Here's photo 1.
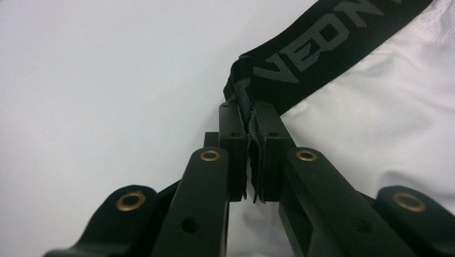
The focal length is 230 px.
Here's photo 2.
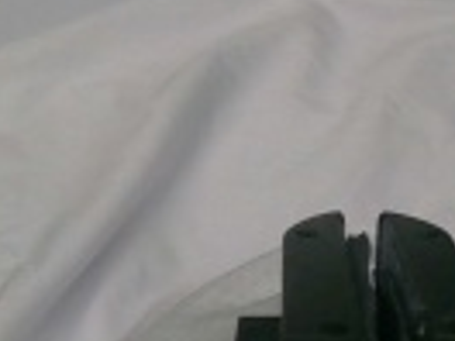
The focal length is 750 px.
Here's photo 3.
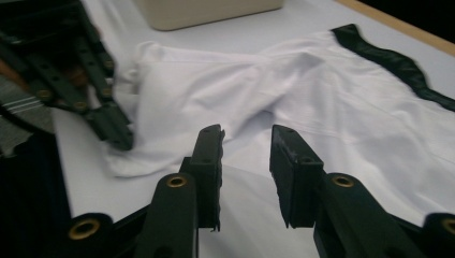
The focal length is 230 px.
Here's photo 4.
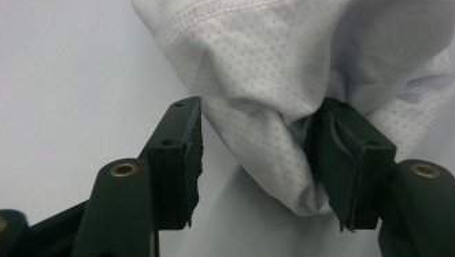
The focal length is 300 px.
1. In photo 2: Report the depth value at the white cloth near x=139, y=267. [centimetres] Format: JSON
{"result_cm": 21.3}
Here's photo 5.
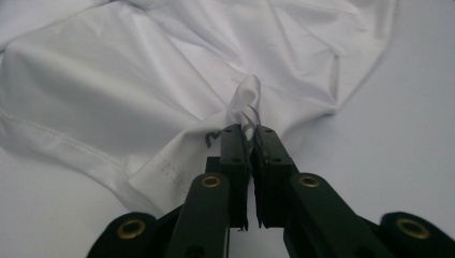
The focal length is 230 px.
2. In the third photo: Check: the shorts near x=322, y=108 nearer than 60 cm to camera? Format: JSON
{"result": true}
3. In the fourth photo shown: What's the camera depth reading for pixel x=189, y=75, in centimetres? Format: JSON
{"result_cm": 10.5}
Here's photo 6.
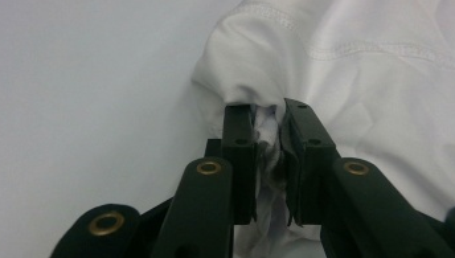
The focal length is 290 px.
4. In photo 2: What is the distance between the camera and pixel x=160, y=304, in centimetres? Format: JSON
{"result_cm": 20.5}
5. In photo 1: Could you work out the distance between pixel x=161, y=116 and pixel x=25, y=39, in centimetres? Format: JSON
{"result_cm": 17.8}
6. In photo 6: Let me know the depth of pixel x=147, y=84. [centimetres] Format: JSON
{"result_cm": 12.8}
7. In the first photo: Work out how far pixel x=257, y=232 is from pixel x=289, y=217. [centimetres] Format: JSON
{"result_cm": 5.5}
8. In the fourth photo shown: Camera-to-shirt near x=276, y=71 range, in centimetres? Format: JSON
{"result_cm": 9.0}
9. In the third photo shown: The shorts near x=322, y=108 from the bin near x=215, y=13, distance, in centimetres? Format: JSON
{"result_cm": 22.3}
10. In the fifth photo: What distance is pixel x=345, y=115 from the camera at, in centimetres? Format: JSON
{"result_cm": 18.8}
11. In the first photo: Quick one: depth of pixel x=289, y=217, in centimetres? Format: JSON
{"result_cm": 7.3}
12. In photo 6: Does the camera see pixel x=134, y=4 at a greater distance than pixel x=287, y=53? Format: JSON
{"result": true}
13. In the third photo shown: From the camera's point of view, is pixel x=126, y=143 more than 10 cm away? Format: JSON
{"result": true}
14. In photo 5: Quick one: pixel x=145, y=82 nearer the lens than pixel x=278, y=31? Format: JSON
{"result": true}
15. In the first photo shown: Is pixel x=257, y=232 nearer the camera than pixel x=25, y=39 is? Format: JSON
{"result": true}
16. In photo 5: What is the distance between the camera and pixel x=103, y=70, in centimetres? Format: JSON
{"result_cm": 16.3}
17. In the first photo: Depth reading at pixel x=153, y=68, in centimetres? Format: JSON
{"result_cm": 18.0}
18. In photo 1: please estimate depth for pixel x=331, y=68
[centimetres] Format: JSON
{"result_cm": 13.4}
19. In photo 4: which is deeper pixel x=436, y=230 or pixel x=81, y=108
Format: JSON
{"result": "pixel x=81, y=108"}
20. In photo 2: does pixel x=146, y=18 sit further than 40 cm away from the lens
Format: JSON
{"result": false}
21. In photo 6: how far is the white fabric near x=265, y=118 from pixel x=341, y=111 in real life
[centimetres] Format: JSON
{"result_cm": 3.2}
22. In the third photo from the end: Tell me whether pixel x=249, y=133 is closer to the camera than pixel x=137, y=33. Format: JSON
{"result": true}
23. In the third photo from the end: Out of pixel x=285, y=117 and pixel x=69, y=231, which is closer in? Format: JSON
{"result": "pixel x=69, y=231"}
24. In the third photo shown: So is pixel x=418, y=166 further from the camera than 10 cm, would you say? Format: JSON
{"result": true}
